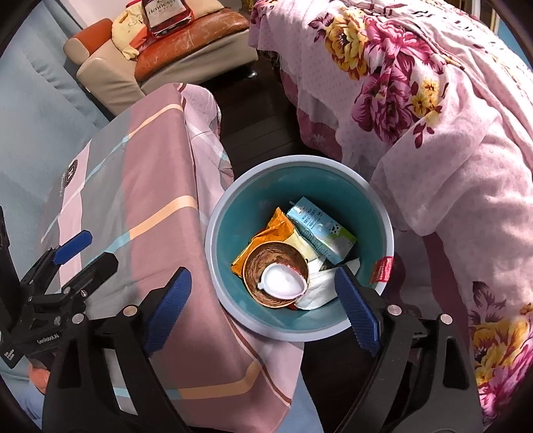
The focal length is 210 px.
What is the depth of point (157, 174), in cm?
24.9
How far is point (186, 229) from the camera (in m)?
0.210
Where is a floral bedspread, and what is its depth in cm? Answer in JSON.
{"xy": [408, 92], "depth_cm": 15.5}
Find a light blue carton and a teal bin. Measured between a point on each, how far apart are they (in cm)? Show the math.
Light blue carton: pixel (322, 232), depth ≈ 32.0 cm
Teal bin: pixel (245, 209), depth ≈ 31.3 cm
Offset in the image plane ≈ 12.8 cm
Depth offset = 32.0 − 31.3 = 0.7 cm
Straight-line distance = √(offset in the image plane² + depth offset²) = √(12.8² + 0.7²) = 12.8 cm
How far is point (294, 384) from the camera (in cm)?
22.1
